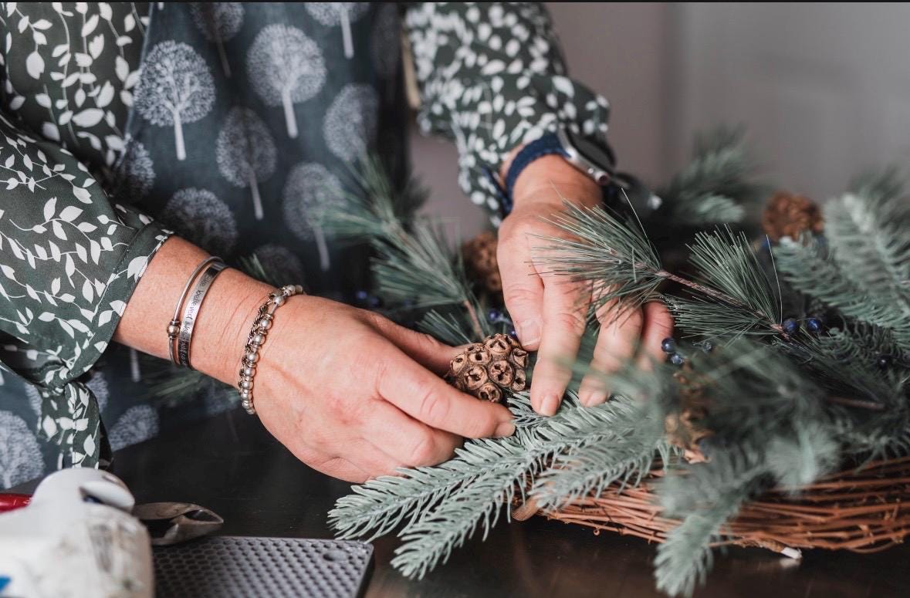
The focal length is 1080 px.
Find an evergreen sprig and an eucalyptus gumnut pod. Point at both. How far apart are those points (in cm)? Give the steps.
Evergreen sprig: at (468, 485), depth ≈ 52.7 cm
Eucalyptus gumnut pod: at (489, 368), depth ≈ 54.9 cm
Offset in the image plane ≈ 5.7 cm
Depth offset = 54.9 - 52.7 = 2.2 cm
Total distance = sqrt(offset in the image plane^2 + depth offset^2) = sqrt(5.7^2 + 2.2^2) = 6.1 cm
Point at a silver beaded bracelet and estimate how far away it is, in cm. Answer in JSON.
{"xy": [259, 341], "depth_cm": 56.7}
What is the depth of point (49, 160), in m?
0.594
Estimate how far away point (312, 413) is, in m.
0.553
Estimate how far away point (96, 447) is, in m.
0.605
